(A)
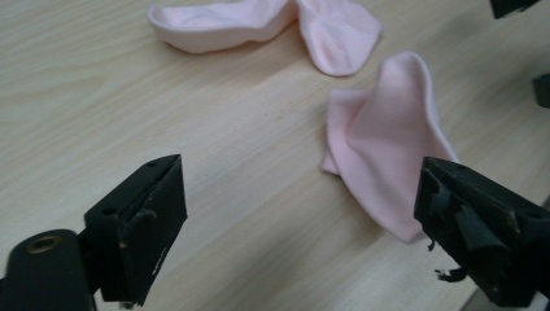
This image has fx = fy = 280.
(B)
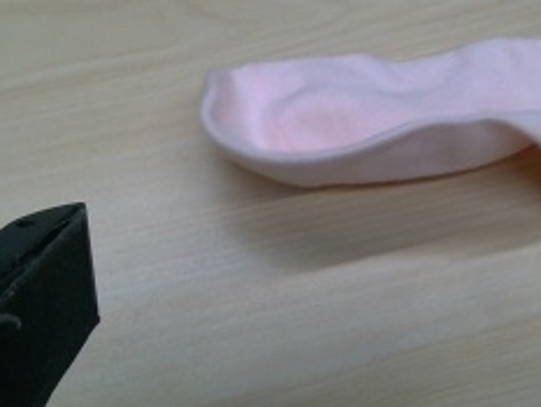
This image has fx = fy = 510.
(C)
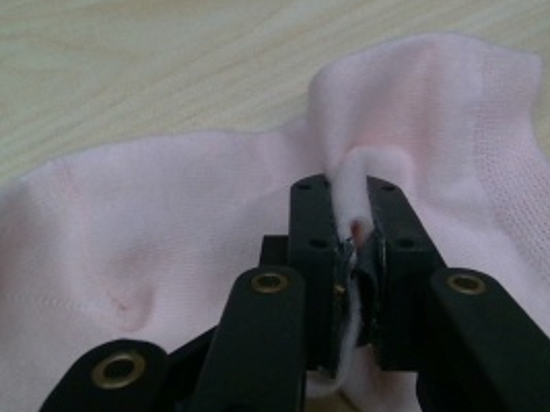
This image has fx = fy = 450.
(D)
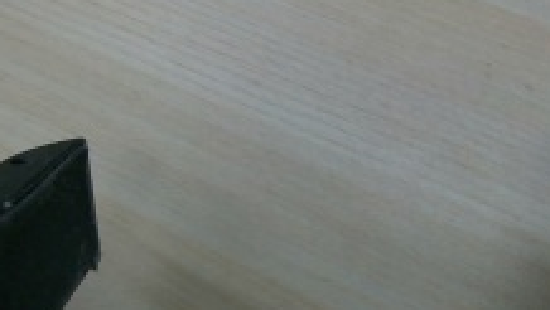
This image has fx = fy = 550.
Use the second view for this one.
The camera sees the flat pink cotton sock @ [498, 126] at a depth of 5.0in.
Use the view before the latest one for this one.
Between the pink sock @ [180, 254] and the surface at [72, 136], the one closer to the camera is the pink sock @ [180, 254].
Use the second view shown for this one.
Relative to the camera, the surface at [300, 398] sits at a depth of 5.0in.
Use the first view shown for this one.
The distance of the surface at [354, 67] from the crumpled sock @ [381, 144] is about 3.2in.
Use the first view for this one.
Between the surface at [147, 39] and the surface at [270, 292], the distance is 7.4in.
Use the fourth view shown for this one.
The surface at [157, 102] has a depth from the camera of 5.0in.
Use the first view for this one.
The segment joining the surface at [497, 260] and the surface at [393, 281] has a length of 3.8in.
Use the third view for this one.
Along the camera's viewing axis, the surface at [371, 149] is 4.0in out.
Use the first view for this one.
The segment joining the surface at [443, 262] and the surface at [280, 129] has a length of 4.7in.
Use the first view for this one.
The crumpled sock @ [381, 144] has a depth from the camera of 6.0in.
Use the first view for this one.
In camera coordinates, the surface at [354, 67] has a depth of 8.2in.
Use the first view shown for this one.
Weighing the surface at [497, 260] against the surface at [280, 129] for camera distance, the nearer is the surface at [497, 260].
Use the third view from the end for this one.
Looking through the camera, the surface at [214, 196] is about 6.1in away.
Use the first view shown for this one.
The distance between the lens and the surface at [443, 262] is 6.1in.
